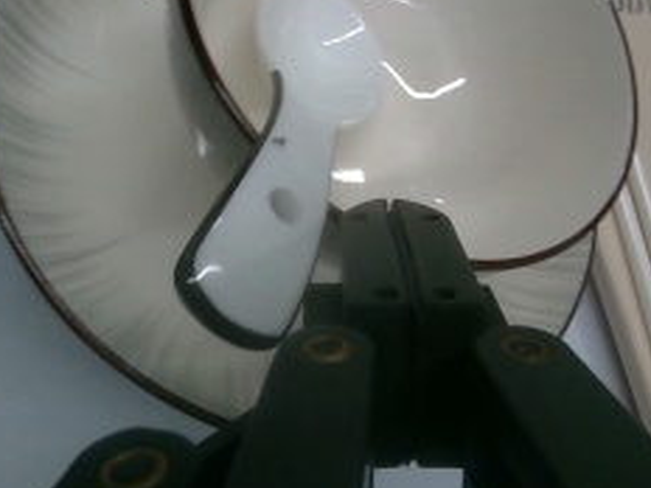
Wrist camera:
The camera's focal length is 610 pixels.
Of the point at 29,122 and the point at 531,309, nearest the camera position is the point at 29,122.
The photo places the point at 394,242 at a depth of 9.9 centimeters.
The direct distance between the point at 517,380 and the point at 394,242 works out to 3.7 centimeters.
The direct distance between the point at 119,231 and the point at 164,309 works out to 2.4 centimeters.
The distance from the camera to the point at 119,231 is 16.0 centimeters.
